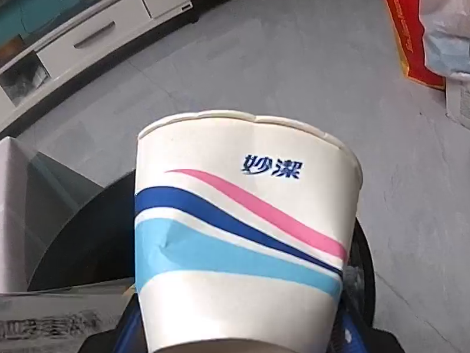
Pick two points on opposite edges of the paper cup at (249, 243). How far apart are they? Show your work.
True span ≈ 6.5 cm
Edges: (135, 226), (346, 259)
Span in the image = √((346 - 135)² + (259 - 226)²) = 214 px
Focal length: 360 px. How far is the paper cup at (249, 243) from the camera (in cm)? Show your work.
Distance from the camera = focal length · true span / span in the image = 360 · 6.5 / 214 = 10.9 cm
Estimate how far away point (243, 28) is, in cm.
153.6
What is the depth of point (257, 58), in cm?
127.5
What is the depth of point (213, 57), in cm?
140.2
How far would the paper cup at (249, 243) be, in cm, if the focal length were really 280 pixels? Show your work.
Distance from the camera = focal length · true span / span in the image = 280 · 6.5 / 214 = 8.5 cm
